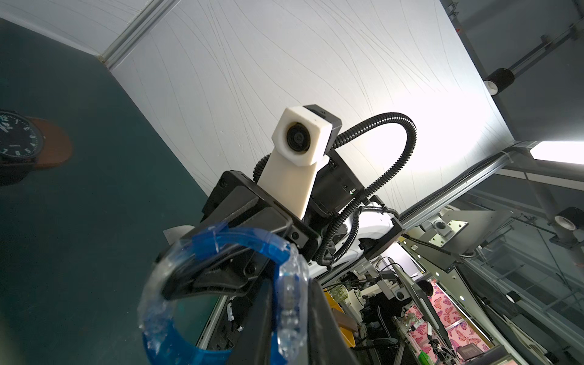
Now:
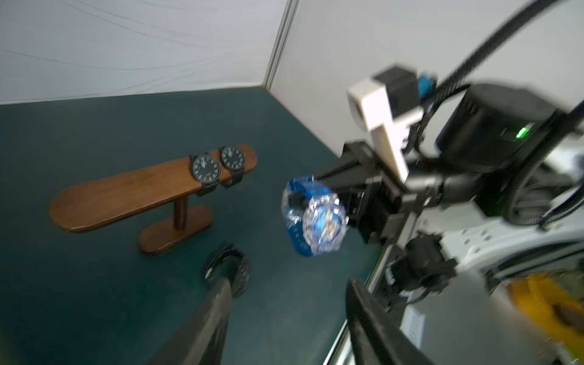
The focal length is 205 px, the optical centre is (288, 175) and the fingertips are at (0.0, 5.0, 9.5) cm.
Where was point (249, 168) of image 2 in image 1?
[51, 163]
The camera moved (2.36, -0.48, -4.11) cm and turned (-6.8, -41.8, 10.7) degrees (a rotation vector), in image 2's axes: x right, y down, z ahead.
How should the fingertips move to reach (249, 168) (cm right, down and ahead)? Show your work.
Match in image 1: (51, 163)
Lens distortion: small
Corrected for the turn = (51, 163) rotated by (6.8, 41.8, -10.7) degrees = (260, 164)
Shift in x = 260 - 249 = 11 px
Pixels from centre = 260 - 288 = -28 px
Depth = (focal length * move right - pixels from centre * move ahead) / shift = (205 * 2.36 - (-28) * (-4.11)) / 11 = (483.8 - 115.08) / 11 = 368.72 / 11 = 33.5 cm
Right of the camera = (x - centre x) * depth / focal length = (249 - 288) * 33.5 / 205 = -6.4 cm
Down from the camera = (y - centre y) * depth / focal length = (168 - 175) * 33.5 / 205 = -1.1 cm
From the fingertips = (right, down, depth) - fingertips = (-6.4, -1.1, 33.5) - (0.0, 5.0, 9.5) = (-6.4, -6.1, 24.0) cm
Between the fingers? no
